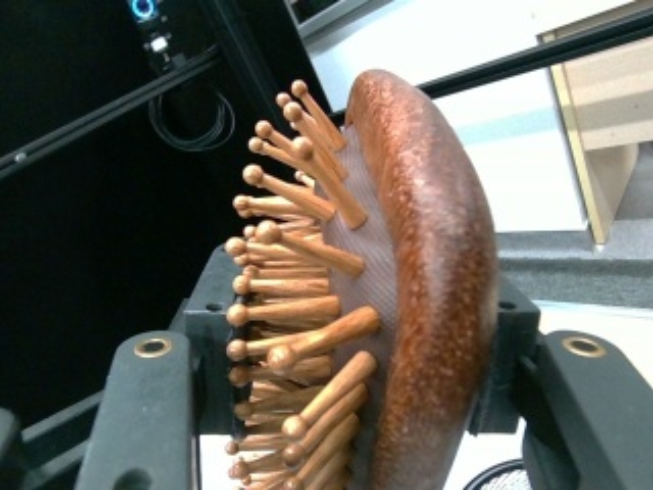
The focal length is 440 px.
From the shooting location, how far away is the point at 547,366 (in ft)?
0.24

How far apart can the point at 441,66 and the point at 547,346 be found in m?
1.37

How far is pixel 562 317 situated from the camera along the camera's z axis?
44.6cm

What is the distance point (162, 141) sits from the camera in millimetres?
1308

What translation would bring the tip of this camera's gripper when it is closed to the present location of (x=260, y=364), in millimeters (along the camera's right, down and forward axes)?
(-14, 14, -32)

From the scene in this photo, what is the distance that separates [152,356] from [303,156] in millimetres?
46

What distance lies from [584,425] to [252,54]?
4.585 feet

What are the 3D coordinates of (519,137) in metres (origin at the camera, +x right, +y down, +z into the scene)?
(0.557, -0.310, 1.315)

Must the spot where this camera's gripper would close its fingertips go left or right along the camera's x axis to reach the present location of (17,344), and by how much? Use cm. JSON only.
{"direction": "left", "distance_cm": 76.2}

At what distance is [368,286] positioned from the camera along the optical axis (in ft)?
0.26

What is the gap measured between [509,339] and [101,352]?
1.31 metres

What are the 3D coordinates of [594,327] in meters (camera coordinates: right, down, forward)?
(0.245, 0.076, 0.418)

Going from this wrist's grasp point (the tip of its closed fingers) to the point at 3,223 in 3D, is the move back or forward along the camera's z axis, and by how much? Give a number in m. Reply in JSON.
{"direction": "forward", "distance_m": 0.893}

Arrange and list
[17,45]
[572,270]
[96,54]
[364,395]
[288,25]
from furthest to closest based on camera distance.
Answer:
1. [572,270]
2. [288,25]
3. [96,54]
4. [17,45]
5. [364,395]

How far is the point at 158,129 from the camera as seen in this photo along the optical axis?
128.9 cm

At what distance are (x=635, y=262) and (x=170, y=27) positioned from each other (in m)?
1.46

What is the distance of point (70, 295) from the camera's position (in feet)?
3.68

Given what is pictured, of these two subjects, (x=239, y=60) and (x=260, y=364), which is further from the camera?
(x=239, y=60)

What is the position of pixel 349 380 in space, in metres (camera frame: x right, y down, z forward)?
(0.004, 0.023, 0.074)

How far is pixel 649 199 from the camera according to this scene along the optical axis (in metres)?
1.47

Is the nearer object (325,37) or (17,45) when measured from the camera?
(17,45)

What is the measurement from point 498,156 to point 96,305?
1.25m

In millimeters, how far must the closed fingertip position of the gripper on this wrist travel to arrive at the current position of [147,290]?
1289

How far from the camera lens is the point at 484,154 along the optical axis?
140.0cm

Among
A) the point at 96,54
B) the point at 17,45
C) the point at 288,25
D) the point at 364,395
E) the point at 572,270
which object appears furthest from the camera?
the point at 572,270

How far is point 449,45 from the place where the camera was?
1.25m
